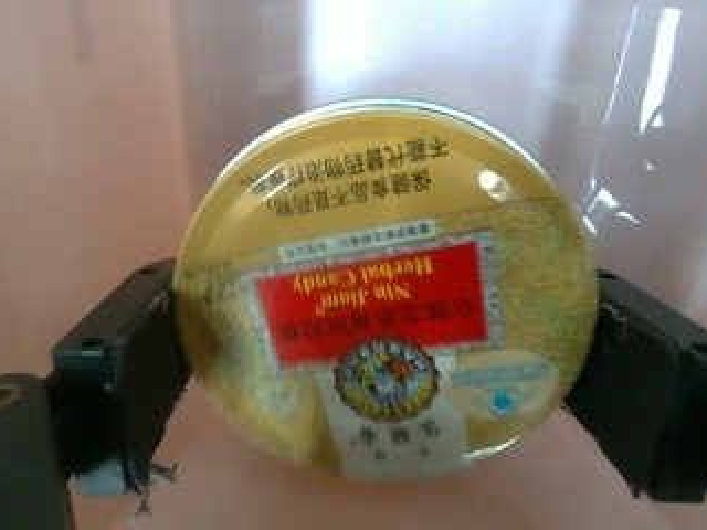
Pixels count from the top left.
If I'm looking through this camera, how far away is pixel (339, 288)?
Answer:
3.1 inches
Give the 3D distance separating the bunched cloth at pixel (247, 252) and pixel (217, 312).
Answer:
This photo doesn't show any bunched cloth.
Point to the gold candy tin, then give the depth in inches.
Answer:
(381, 299), 3.1 inches
